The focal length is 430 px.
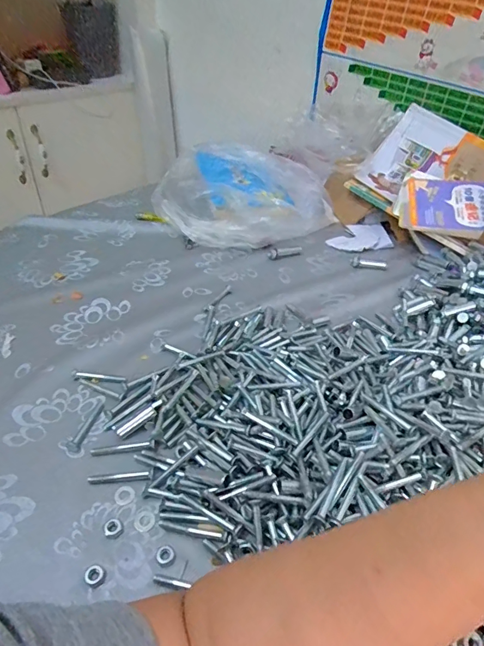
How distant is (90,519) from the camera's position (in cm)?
34.5

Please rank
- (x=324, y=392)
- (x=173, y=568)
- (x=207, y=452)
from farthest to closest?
1. (x=324, y=392)
2. (x=207, y=452)
3. (x=173, y=568)

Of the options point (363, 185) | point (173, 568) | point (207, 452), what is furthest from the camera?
point (363, 185)

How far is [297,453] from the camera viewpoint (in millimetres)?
367

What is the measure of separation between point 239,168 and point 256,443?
24.14 inches

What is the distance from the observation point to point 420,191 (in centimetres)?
65.9

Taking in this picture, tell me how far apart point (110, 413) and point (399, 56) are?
0.801 meters

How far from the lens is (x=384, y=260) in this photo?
65.4 cm

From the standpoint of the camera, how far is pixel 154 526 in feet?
1.126

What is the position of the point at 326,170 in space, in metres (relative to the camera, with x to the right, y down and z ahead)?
(0.157, -0.282, 0.802)

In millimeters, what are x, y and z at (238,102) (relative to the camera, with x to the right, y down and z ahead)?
(-11, -676, 1329)

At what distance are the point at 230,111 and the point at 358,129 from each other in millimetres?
621

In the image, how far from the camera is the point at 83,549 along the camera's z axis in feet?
1.074

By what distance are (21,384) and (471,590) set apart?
42.3cm

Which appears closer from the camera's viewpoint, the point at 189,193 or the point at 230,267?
the point at 230,267

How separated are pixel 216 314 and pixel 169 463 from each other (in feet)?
0.707

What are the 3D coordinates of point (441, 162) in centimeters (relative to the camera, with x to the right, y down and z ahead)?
(33.5, -27.0, 72.8)

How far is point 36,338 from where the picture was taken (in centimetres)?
49.4

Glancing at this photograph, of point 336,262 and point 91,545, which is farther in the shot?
point 336,262

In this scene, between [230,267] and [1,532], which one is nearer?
[1,532]

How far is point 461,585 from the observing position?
159 millimetres

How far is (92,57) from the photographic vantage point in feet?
3.966

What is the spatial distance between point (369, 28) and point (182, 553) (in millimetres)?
914
